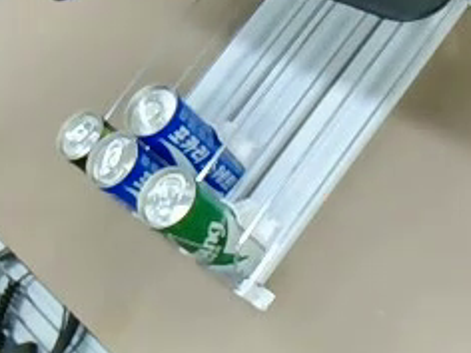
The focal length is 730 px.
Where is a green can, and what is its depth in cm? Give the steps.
Location: (178, 206)
Endpoints: (180, 245), (219, 197)
Span in the image = √((219 - 180)² + (245 - 197)²) = 62 px
True span ≈ 4.9 cm
Depth = focal length · true span / span in the image = 730 · 4.9 / 62 = 57.7 cm
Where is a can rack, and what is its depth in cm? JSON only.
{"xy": [316, 70], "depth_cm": 71.7}
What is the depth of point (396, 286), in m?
0.61
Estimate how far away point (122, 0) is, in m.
0.89
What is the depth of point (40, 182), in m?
0.83
